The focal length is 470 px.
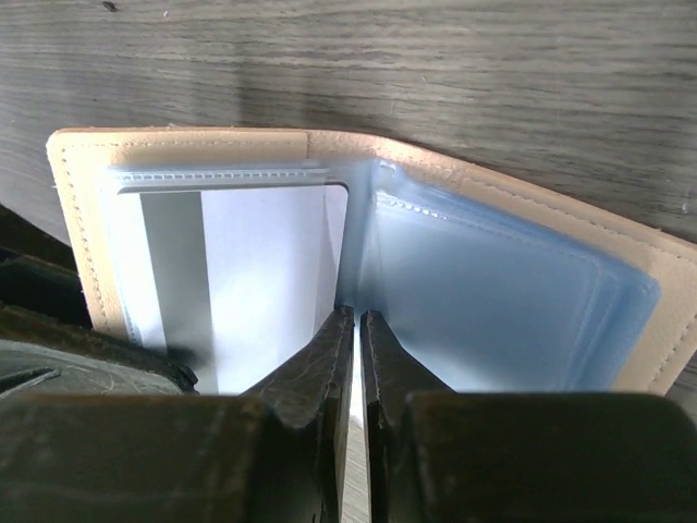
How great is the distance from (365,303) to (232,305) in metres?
0.038

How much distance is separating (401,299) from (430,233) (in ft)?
0.072

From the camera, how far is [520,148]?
0.103 m

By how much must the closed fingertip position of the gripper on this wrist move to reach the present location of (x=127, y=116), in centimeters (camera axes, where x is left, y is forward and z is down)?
(9.0, 4.1, -7.5)

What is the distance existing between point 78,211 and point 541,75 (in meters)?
0.109

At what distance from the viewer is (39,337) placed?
12.8cm

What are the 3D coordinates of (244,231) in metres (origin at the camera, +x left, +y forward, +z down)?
(0.026, 0.120, -0.008)

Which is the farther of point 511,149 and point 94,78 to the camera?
point 94,78

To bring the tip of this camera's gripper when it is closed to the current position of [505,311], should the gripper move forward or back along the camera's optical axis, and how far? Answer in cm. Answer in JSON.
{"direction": "back", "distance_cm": 3.3}

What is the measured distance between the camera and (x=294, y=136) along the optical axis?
11.7cm

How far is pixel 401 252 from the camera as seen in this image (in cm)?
12.8

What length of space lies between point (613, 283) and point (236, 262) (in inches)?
3.57

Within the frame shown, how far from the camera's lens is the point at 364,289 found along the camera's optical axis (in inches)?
5.47

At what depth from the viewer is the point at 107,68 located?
18.4cm

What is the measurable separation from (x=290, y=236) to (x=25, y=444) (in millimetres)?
95

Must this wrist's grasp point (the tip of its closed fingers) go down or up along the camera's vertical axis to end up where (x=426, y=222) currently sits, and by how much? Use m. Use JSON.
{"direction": "up", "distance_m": 0.027}

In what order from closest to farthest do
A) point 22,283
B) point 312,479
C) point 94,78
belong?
point 312,479 < point 22,283 < point 94,78

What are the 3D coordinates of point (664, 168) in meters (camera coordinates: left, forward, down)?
(-0.061, 0.088, -0.018)

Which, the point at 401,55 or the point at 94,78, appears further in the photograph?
the point at 94,78

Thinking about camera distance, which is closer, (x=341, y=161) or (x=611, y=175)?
(x=611, y=175)

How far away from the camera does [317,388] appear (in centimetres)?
8.2

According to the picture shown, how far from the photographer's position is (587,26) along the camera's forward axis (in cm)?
8.6

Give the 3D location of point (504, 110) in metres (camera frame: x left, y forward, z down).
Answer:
(-0.034, 0.102, -0.033)

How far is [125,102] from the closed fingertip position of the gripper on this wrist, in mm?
125

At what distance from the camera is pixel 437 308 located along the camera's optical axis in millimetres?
127

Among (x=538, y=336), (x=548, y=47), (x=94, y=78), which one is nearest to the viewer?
(x=548, y=47)

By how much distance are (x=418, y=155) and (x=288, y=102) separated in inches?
1.77
